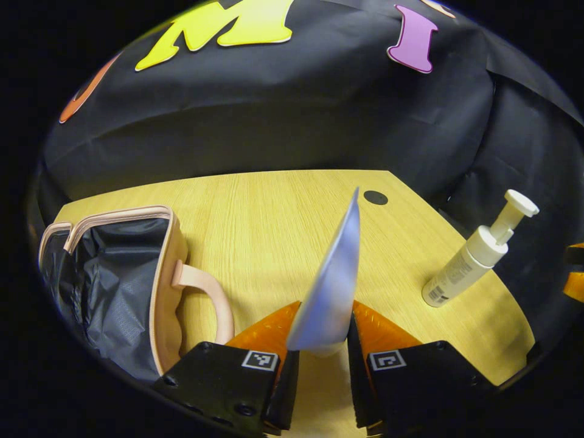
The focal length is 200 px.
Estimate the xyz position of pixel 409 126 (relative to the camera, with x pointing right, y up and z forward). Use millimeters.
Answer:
(289, 278, 378)

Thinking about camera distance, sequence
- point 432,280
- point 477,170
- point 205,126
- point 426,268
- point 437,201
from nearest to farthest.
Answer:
point 432,280 → point 426,268 → point 205,126 → point 477,170 → point 437,201

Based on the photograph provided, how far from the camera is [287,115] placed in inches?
12.95

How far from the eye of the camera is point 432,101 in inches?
12.13

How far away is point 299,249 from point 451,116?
22.38 inches

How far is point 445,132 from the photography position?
365mm

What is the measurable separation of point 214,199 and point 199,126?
6.65 inches

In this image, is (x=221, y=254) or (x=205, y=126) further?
(x=205, y=126)

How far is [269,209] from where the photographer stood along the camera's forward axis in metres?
0.324

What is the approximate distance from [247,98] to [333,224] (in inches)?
12.00

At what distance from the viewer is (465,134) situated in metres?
0.362

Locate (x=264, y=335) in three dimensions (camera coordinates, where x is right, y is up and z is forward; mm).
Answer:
(-19, -72, 89)

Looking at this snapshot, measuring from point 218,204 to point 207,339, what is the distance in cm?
25.0

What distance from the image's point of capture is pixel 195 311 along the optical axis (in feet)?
0.578

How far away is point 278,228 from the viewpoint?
0.946ft

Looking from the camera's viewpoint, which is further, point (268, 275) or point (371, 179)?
point (371, 179)

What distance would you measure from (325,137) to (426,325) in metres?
0.424

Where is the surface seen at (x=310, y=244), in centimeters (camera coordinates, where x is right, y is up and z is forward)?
(2.5, -4.0, 26.5)

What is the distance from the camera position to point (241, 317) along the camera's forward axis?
0.179 meters

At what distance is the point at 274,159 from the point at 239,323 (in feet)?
1.167

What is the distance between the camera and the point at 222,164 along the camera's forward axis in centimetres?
38.6

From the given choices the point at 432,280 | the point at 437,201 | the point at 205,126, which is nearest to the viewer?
the point at 432,280
